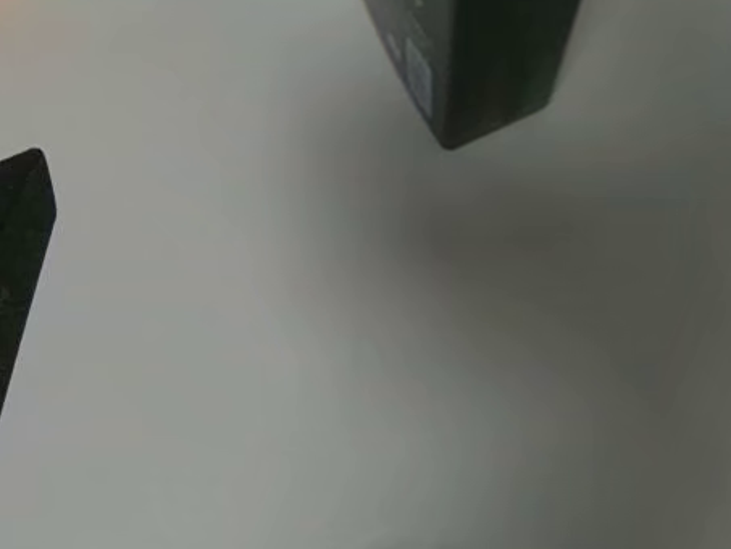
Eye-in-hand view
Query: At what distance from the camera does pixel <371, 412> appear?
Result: ~11 in.
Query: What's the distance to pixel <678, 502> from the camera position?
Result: ~10 in.
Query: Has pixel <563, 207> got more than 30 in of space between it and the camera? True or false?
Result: False.
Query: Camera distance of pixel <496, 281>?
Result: ~11 in.
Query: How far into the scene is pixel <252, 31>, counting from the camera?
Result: ~12 in.
